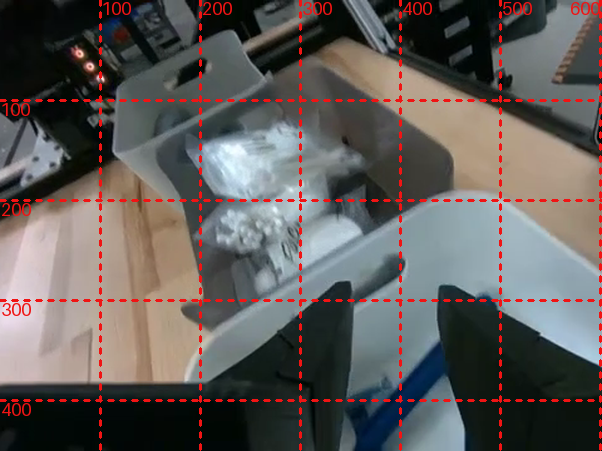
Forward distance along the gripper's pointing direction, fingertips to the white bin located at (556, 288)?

0.8 inches.

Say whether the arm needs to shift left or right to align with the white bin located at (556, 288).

Right.

